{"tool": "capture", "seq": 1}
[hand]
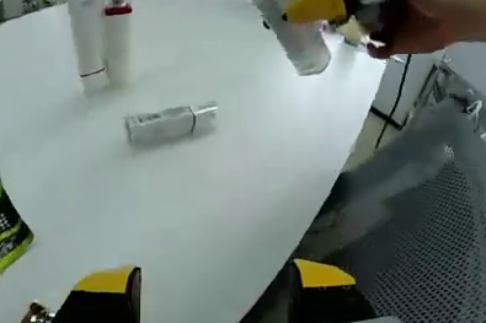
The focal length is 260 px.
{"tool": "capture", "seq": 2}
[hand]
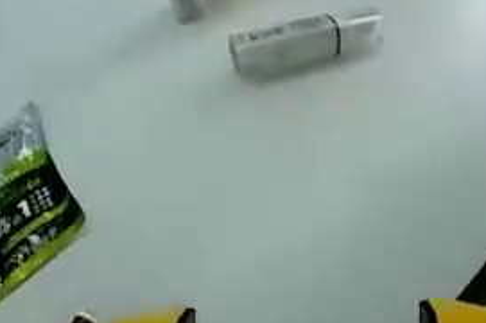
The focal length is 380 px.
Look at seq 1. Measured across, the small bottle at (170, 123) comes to 4.2 cm.
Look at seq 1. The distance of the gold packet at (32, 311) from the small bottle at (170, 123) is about 24.5 cm.
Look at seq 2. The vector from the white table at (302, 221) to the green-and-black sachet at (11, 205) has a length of 20.4 cm.
